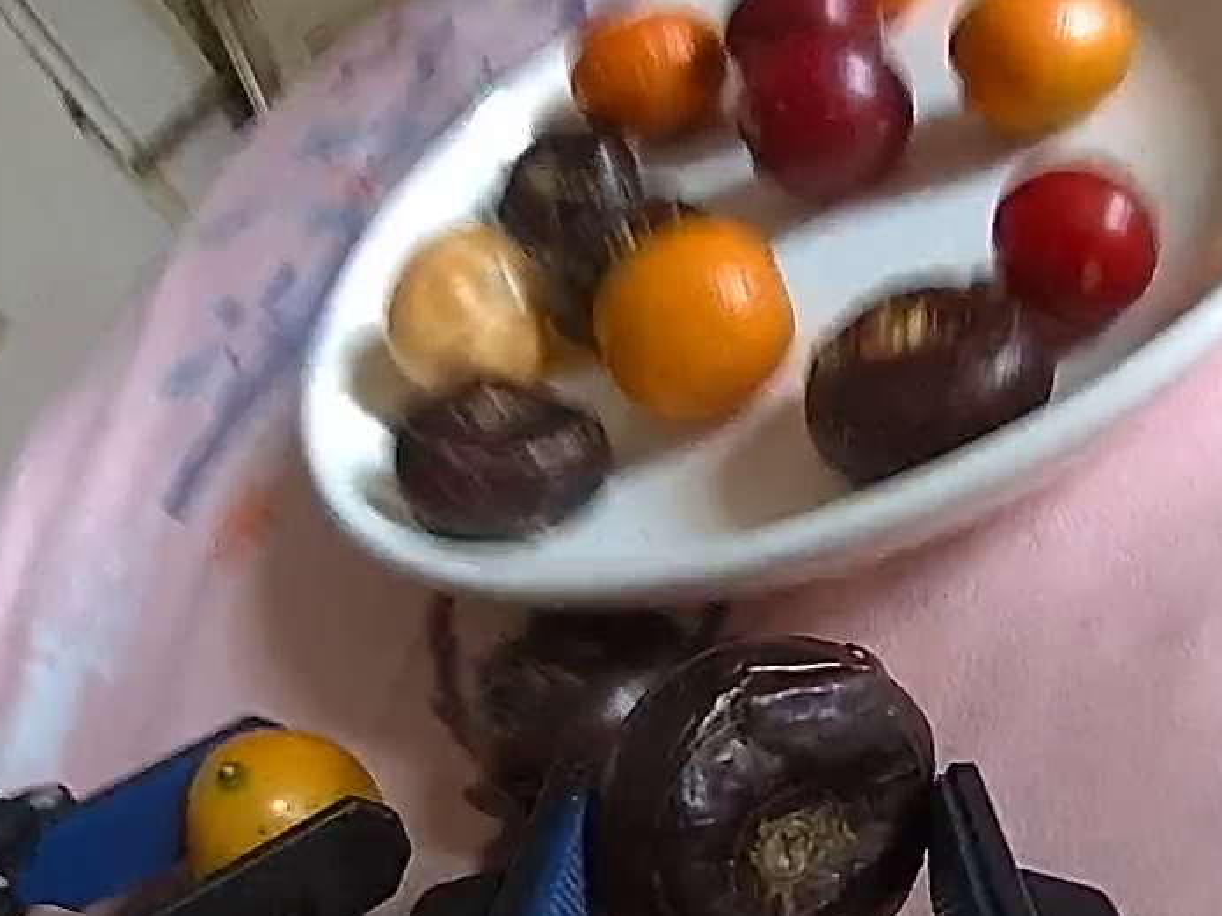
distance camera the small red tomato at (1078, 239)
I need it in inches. 6.5in
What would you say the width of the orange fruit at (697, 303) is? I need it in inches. 1.5in
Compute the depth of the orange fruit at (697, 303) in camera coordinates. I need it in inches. 7.4in
